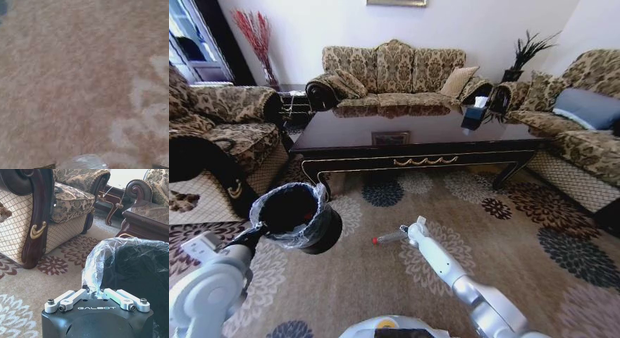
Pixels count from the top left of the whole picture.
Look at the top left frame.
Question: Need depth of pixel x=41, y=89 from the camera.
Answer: 13.1 inches

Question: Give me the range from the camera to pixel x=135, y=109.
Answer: 11.3 inches

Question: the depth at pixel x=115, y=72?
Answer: 12.5 inches

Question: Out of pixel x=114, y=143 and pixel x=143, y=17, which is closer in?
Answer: pixel x=114, y=143

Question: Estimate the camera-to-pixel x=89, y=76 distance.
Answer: 12.7 inches

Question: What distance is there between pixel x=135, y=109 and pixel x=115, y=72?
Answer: 2.1 inches

